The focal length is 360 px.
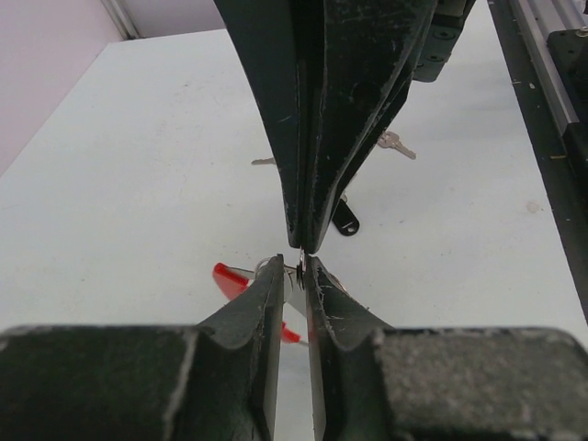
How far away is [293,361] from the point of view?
0.295 meters

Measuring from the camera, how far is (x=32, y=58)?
0.565 metres

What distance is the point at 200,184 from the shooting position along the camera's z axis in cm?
43.6

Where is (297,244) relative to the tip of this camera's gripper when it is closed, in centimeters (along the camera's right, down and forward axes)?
(0.2, -0.9, 0.2)

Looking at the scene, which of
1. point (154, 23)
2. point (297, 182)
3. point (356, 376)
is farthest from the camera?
point (154, 23)

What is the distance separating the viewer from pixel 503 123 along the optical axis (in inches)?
15.84

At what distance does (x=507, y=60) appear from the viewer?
18.47 inches

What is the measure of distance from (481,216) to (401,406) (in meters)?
0.353

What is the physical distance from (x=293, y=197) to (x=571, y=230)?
312 millimetres

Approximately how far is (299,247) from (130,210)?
1.132 feet

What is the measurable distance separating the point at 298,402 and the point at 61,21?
28.32 inches

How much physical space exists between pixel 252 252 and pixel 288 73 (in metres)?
0.281

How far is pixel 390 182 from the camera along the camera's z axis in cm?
38.4

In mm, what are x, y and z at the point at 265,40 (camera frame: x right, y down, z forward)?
(-8, -46, 89)

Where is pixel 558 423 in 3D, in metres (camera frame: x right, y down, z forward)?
(0.022, 0.017, 0.029)

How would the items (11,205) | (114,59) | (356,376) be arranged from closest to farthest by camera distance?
(356,376)
(11,205)
(114,59)

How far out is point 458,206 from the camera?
0.351m

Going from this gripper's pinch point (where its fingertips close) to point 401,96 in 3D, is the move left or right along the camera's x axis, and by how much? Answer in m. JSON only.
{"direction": "right", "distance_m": 0.044}

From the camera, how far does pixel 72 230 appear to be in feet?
1.415

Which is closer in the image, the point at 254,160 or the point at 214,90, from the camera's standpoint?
the point at 254,160

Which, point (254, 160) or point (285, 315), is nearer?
point (285, 315)

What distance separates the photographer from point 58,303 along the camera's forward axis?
37.3 cm

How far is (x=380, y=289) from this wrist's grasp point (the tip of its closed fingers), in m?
0.188

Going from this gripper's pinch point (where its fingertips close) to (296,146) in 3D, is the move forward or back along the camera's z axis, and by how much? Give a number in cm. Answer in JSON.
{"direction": "back", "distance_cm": 3.4}

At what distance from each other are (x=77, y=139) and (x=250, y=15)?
0.565 meters

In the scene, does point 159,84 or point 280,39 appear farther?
point 159,84

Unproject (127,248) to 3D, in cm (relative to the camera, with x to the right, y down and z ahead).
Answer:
(-19.0, 2.8, 39.9)
